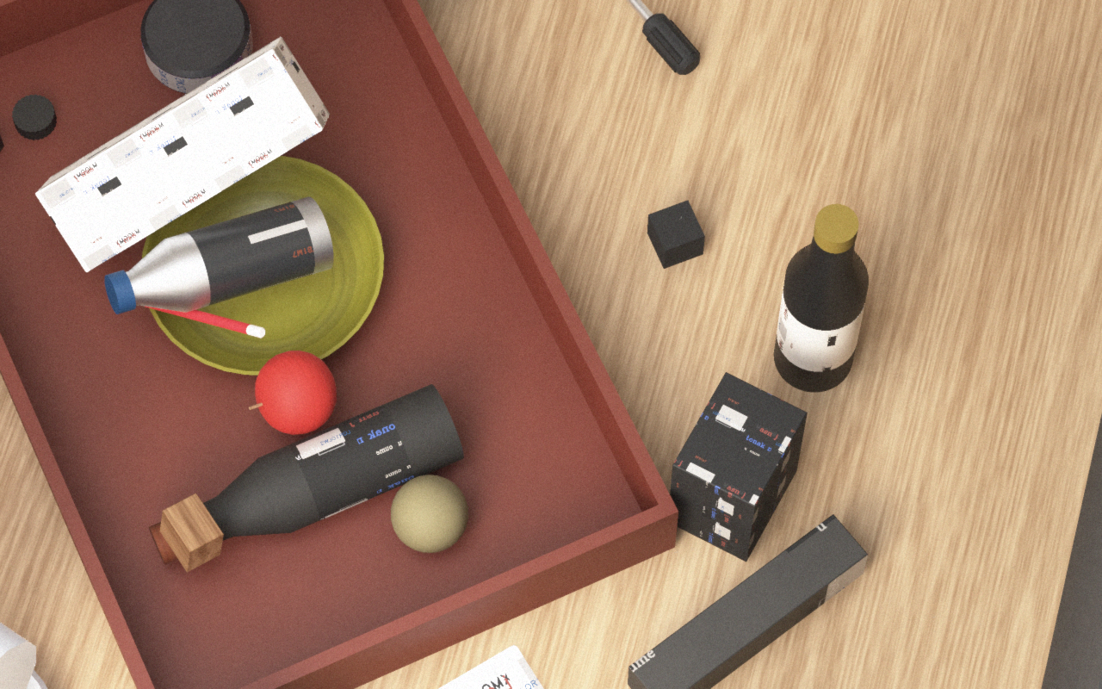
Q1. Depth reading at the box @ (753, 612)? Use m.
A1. 2.37 m

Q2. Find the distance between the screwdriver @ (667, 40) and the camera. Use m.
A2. 2.58 m

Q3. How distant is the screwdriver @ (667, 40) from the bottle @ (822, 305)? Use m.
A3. 0.33 m

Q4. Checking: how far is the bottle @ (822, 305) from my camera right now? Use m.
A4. 2.35 m

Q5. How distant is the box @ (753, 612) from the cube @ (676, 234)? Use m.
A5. 0.31 m

